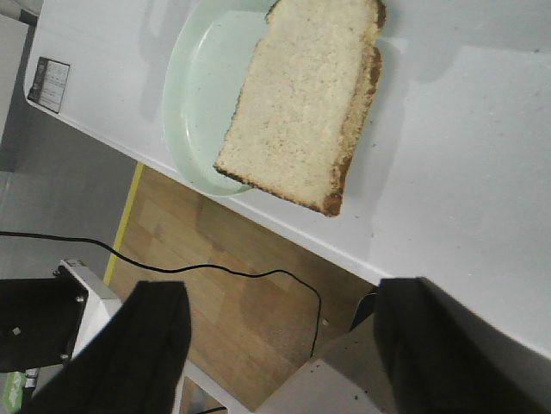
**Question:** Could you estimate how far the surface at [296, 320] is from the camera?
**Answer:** 133.5 centimeters

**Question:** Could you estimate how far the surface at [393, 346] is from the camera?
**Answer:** 9.9 centimeters

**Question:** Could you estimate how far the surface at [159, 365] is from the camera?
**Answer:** 8.4 centimeters

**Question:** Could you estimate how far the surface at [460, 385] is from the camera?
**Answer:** 7.8 centimeters

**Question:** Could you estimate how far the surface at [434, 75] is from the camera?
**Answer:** 25.0 centimeters

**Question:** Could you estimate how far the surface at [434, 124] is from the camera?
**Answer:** 24.6 centimeters

